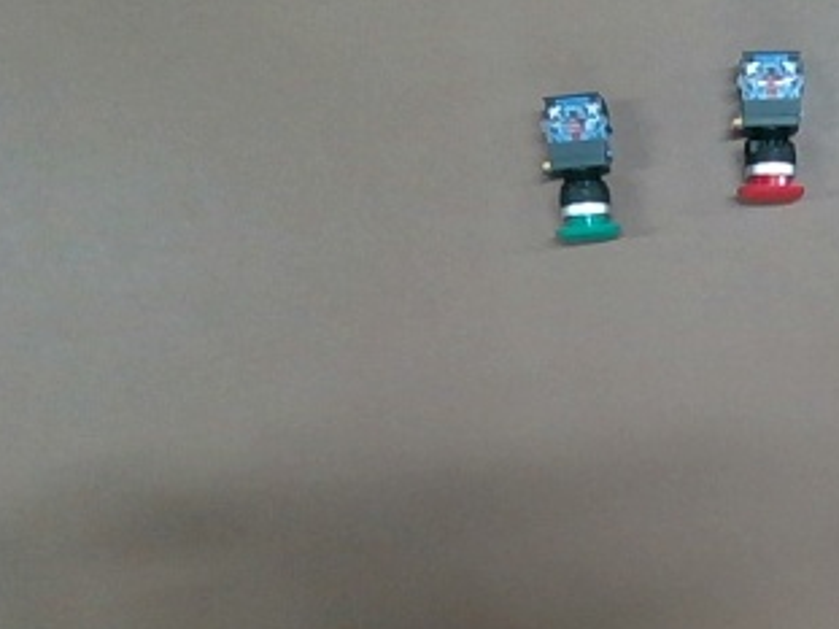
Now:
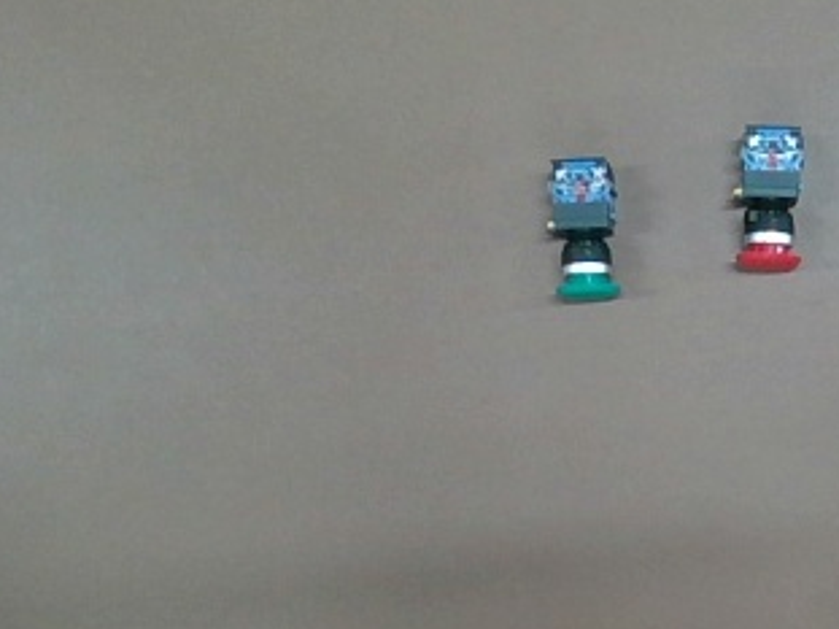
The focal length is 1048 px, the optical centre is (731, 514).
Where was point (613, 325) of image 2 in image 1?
[615, 265]
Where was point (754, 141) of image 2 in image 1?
[751, 68]
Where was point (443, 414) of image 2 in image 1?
[448, 365]
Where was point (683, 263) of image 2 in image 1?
[684, 198]
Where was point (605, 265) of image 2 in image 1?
[604, 205]
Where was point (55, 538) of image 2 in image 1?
[66, 508]
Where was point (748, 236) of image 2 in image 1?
[749, 167]
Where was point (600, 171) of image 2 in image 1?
[594, 107]
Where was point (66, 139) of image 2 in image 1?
[39, 97]
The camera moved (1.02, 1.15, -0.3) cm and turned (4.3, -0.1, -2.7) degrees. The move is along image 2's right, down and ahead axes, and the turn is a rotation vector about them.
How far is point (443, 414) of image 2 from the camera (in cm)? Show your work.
In image 1: (448, 365)
Lens distortion: small
With the camera's turn undone = (448, 365) rotated by (-4.3, 0.1, 2.7) degrees = (458, 432)
Parallax in y = 432 − 414 = 18 px
Pixels from centre = 432 − 514 = -82 px
Depth = (focal length × move down − pixels from centre × move ahead) ÷ parallax = (1048 × 1.15 − (-82) × (-0.3)) ÷ 18 = (1205.2 − 24.6) ÷ 18 = 1180.6 ÷ 18 = 65.6 cm
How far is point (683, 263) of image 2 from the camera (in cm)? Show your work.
In image 1: (684, 198)
Lens distortion: small
With the camera's turn undone = (684, 198) rotated by (-4.3, 0.1, 2.7) degrees = (700, 280)
Parallax in x = 700 − 683 = 17 px
Pixels from centre = 700 − 731 = -31 px
Depth = (focal length × move right − pixels from centre × move ahead) ÷ parallax = (1048 × 1.02 − (-31) × (-0.3)) ÷ 17 = (1068.96 − 9.3) ÷ 17 = 1059.66 ÷ 17 = 62.3 cm
